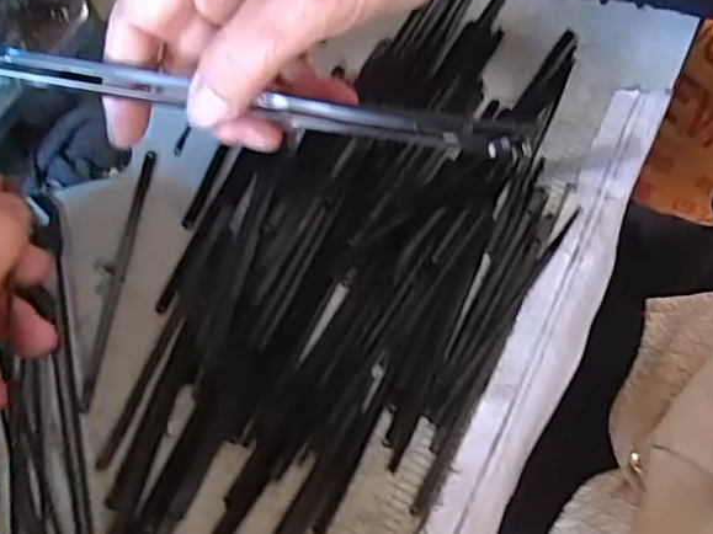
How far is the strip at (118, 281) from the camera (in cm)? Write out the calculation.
Opposite edges: (152, 150), (81, 407)
Actual size ≈ 9.8 cm
Size in the image = √((152 − 81)² + (407 − 150)²) = 267 px
Focal length ≈ 700 px
Distance = focal length × actual size / size in the image = 700 × 9.8 / 267 = 25.7 cm
